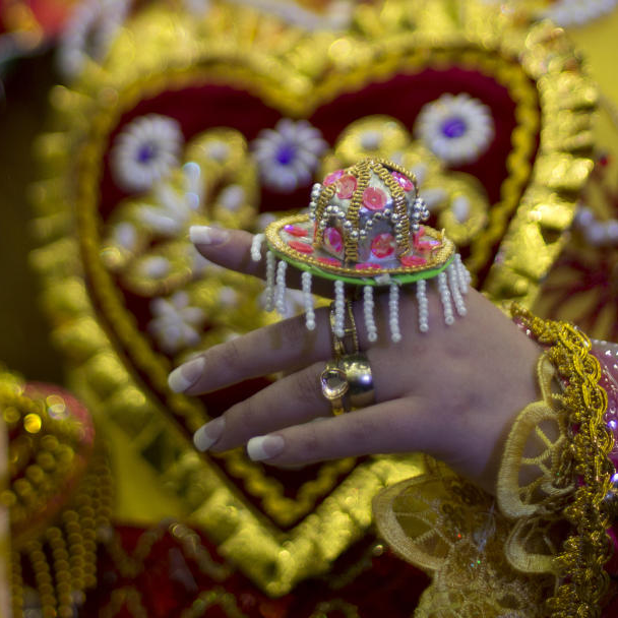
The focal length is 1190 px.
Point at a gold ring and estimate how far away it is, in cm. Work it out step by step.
Location: (358, 380)
Endpoints: (354, 354), (363, 407)
Size in the image = sqrt((363 - 354)^2 + (407 - 354)^2) = 54 px
Physical size: about 2.2 cm
Depth = focal length * physical size / size in the image = 1190 * 2.2 / 54 = 48.5 cm
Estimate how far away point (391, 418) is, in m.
0.48
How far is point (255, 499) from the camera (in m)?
0.61
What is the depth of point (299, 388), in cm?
49.7
